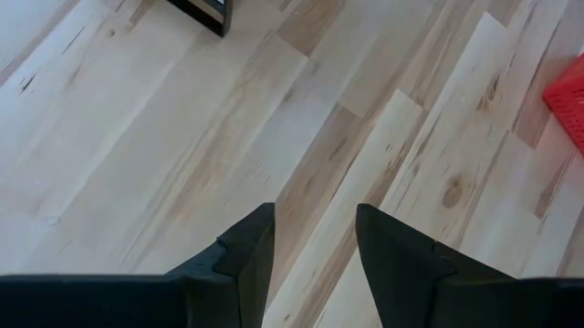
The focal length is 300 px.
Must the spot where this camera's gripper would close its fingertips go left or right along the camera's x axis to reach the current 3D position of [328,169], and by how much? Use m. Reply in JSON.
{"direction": "right", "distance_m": 0.021}

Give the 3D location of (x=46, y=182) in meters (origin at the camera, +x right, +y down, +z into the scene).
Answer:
(-0.190, 0.012, 0.224)

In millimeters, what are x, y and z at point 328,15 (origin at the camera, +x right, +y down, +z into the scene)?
(34, -147, 287)

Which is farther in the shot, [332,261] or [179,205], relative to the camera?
[332,261]

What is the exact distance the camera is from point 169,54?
0.822 ft

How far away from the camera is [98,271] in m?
0.23

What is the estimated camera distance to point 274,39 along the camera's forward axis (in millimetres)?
272

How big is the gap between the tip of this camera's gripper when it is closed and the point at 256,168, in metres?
0.16

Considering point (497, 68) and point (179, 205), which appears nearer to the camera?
point (179, 205)

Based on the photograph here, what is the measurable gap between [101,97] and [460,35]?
358mm

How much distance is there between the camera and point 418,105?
30.2 cm

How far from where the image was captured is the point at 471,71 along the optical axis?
12.58 inches

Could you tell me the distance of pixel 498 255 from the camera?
0.31m

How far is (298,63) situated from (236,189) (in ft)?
0.42

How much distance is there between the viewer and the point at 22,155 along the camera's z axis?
8.73 inches

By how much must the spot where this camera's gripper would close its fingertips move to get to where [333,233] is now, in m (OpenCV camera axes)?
(0.026, 0.043, 0.163)

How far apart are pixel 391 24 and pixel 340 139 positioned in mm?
135

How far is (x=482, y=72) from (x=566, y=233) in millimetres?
208

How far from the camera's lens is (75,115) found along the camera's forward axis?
23.1 cm

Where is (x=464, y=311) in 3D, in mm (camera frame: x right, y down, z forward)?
(30, 26, 52)

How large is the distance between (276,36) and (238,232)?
23.8cm

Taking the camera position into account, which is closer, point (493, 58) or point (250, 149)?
point (250, 149)

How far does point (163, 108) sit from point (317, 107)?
0.441ft

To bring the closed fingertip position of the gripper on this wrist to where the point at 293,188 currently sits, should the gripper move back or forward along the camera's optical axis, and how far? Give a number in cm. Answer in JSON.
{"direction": "forward", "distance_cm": 15.7}

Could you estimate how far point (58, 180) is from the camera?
22.6 centimetres
